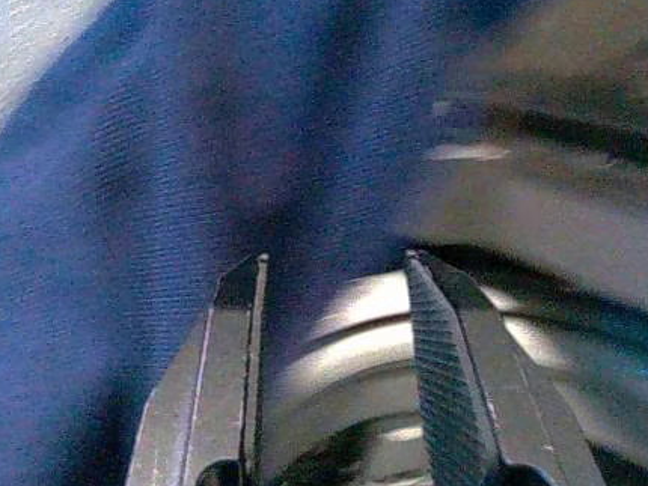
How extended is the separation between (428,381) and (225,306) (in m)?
0.035

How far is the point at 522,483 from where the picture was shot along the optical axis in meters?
0.071

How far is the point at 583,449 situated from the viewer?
0.072 metres

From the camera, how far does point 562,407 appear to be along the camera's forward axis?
0.250 feet

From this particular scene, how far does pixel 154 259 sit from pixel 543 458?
69 millimetres

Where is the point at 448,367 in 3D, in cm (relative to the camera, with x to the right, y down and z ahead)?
(1.7, 1.7, 8.8)

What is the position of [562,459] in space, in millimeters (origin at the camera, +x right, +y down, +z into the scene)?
(26, 23, 70)

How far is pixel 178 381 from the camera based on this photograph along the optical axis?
7.5 centimetres

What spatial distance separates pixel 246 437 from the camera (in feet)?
0.229

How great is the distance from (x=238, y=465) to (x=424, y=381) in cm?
4.2

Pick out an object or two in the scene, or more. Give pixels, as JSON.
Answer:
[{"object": "cloth", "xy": [171, 172]}]

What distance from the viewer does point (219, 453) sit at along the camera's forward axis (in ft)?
0.223

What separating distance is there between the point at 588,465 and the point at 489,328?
22 mm

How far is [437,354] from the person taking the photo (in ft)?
0.307

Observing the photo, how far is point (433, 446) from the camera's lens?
0.312 feet
